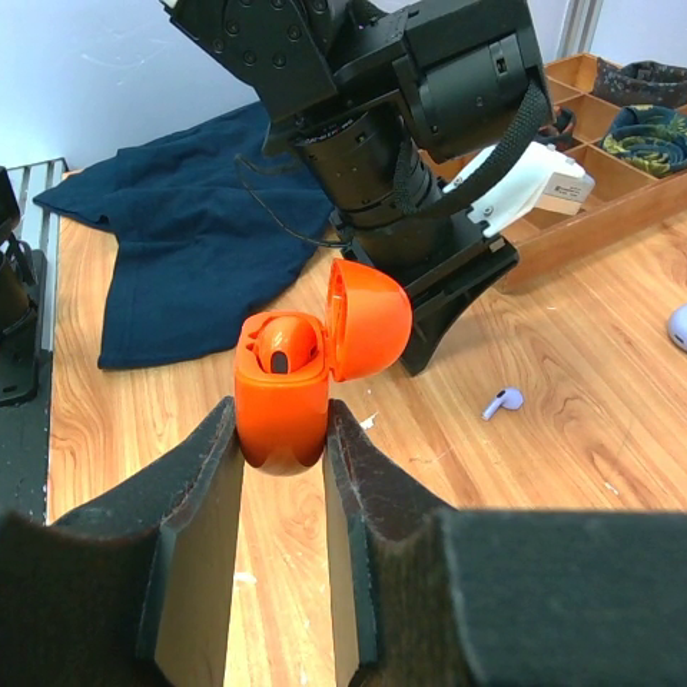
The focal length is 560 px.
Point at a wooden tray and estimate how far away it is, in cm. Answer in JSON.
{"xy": [630, 201], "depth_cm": 48.3}
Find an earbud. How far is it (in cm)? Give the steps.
Location: (286, 342)
Edges: (257, 351), (317, 336)
Size in pixels = sqrt((317 - 257)^2 + (351 - 336)^2) = 62 px
Actual size ≈ 1.3 cm
Depth = focal length * actual size / size in pixels = 560 * 1.3 / 62 = 11.7 cm
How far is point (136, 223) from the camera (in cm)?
56.8
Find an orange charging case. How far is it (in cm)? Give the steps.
Location: (362, 337)
Edges: (241, 442), (375, 271)
Size in pixels = sqrt((375 - 241)^2 + (442 - 271)^2) = 217 px
Actual size ≈ 4.6 cm
Depth = focal length * actual size / size in pixels = 560 * 4.6 / 217 = 11.9 cm
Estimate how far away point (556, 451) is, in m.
0.37
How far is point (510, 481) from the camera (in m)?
0.36
